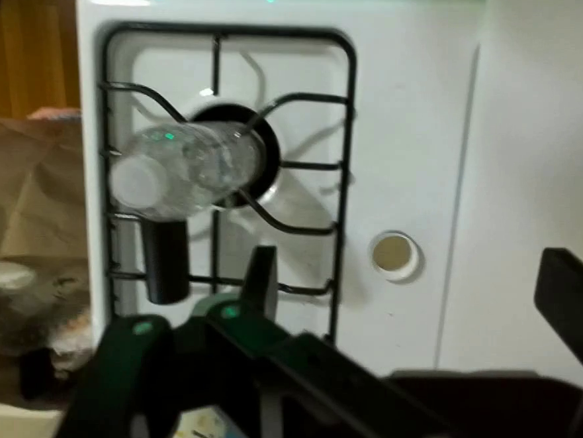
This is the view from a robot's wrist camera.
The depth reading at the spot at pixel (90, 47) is 45 centimeters.
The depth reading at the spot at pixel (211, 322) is 11 centimeters.
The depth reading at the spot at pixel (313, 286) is 49 centimeters.
